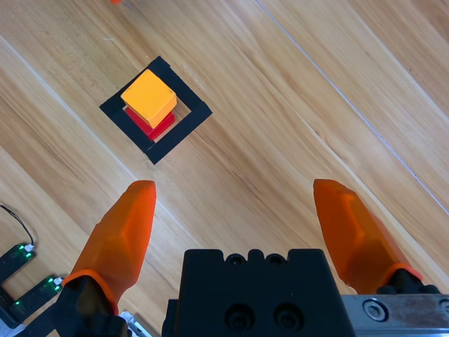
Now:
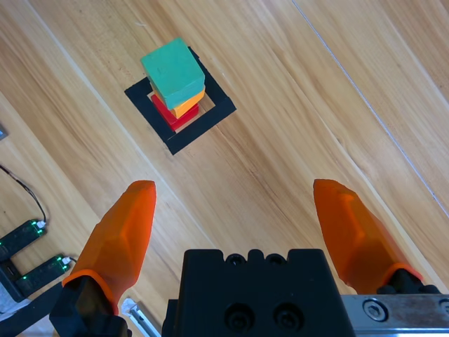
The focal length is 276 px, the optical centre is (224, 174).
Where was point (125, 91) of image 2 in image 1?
[101, 107]
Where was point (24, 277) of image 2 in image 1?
[17, 302]
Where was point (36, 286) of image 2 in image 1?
[30, 310]
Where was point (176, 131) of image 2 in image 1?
[155, 141]
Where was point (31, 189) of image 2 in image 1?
[16, 213]
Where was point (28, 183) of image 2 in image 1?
[12, 208]
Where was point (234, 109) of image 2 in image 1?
[210, 113]
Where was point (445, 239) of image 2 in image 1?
[431, 218]
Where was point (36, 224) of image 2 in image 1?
[23, 248]
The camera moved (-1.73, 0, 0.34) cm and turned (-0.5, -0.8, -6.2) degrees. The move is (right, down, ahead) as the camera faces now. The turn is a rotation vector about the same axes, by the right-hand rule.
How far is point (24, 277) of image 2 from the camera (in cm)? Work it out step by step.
Match in image 1: (17, 302)
Lens distortion: small
With the camera's turn undone = (17, 302) rotated by (0.5, 0.8, 6.2) degrees = (11, 275)
Parallax in x = 11 - 24 = -13 px
Pixels from centre = 11 - 224 = -213 px
Depth = (focal length * move right - pixels from centre * move ahead) / parallax = (276 * (-1.73) - (-213) * 0.34) / (-13) = (-477.48 - (-72.42)) / (-13) = -405.06 / (-13) = 31.2 cm
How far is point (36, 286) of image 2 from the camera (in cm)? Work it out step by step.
Match in image 1: (30, 310)
Lens distortion: small
With the camera's turn undone = (30, 310) rotated by (0.5, 0.8, 6.2) degrees = (23, 284)
Parallax in x = 23 - 36 = -13 px
Pixels from centre = 23 - 224 = -201 px
Depth = (focal length * move right - pixels from centre * move ahead) / parallax = (276 * (-1.73) - (-201) * 0.34) / (-13) = (-477.48 - (-68.34)) / (-13) = -409.14 / (-13) = 31.5 cm
